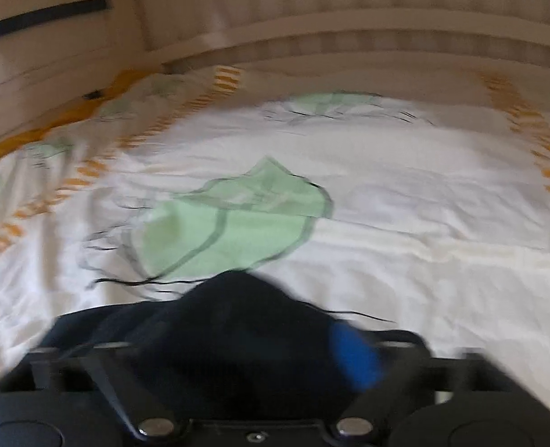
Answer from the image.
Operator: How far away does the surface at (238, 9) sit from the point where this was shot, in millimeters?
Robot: 999 mm.
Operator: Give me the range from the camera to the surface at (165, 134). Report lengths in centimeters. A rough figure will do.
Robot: 74 cm.
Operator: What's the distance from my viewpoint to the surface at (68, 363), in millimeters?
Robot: 70 mm.
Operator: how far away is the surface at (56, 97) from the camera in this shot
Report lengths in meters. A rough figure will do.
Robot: 0.91 m.
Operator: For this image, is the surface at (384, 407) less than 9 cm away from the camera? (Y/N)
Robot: Y.
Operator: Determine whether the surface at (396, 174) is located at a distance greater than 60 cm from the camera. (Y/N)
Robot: N.
